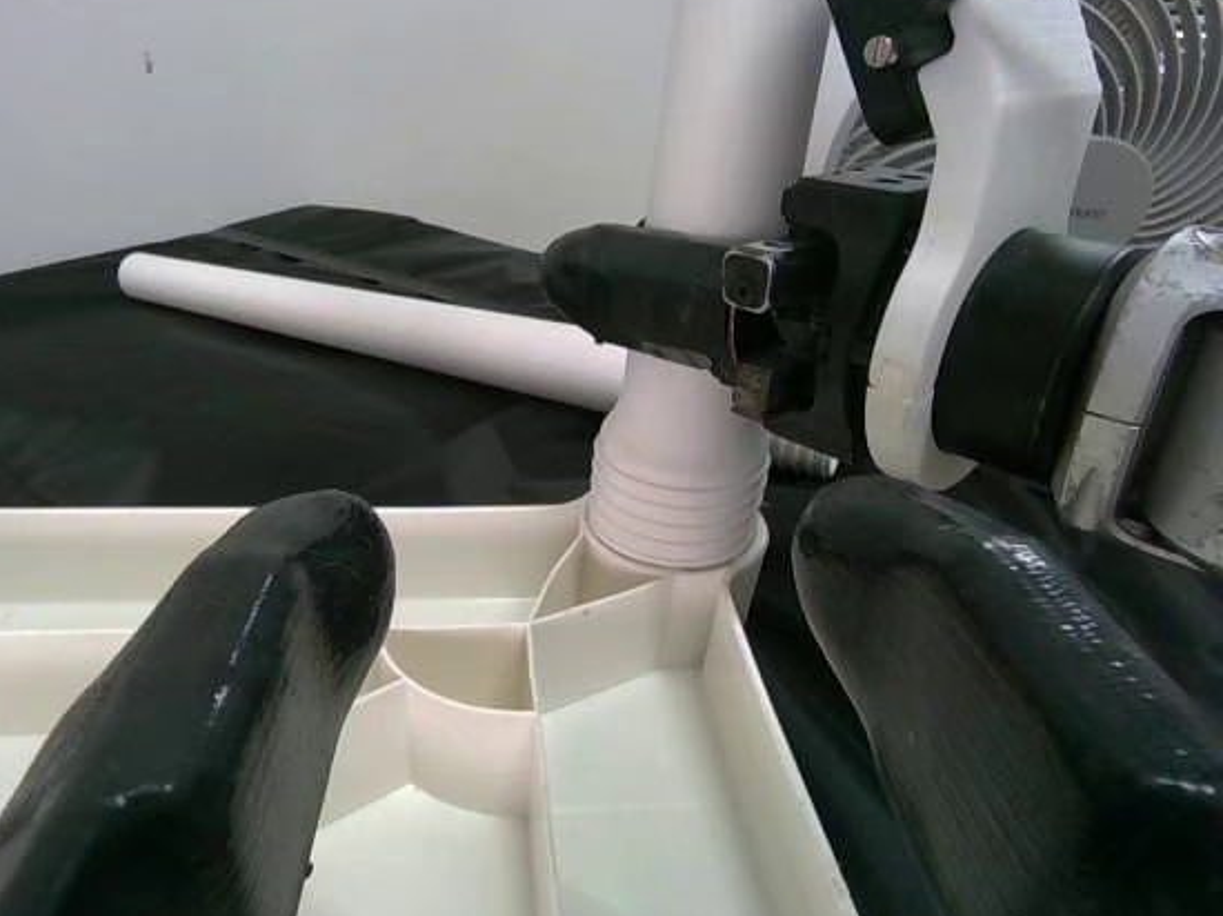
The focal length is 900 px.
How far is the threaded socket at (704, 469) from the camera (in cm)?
23.0
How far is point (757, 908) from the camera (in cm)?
18.5
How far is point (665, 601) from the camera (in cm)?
24.0
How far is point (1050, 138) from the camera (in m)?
0.145
